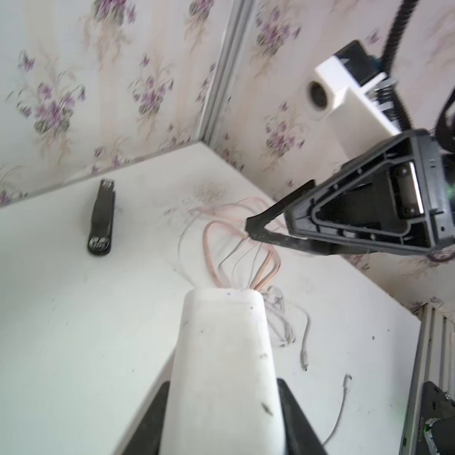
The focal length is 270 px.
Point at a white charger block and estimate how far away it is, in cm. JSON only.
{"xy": [222, 432], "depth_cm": 6.6}
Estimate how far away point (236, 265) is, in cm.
54.3
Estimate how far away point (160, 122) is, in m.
0.682
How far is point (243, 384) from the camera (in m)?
0.075
